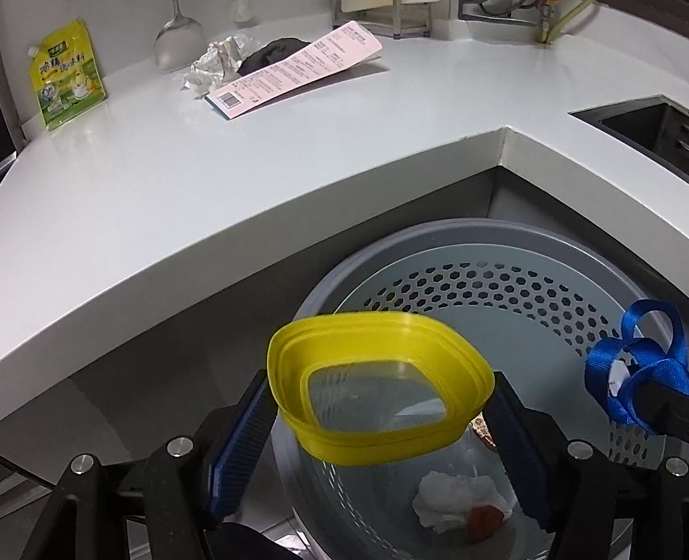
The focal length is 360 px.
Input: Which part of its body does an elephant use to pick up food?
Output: An elephant picks up food with its trunk.
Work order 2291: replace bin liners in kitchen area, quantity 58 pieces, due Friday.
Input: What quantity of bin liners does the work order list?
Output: 58 pieces
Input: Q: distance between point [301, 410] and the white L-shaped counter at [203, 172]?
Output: Straight line: 17.0 cm.
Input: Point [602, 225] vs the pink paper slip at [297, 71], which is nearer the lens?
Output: The closer one is point [602, 225].
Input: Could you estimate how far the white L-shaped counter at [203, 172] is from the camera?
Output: Approximately 21.7 cm.
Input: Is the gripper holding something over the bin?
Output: Yes, it is.
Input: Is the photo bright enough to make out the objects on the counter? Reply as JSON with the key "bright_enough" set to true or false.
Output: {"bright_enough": true}
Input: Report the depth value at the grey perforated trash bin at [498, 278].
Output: It's 28.5 cm away.
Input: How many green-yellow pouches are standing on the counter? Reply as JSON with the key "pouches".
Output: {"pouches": 1}
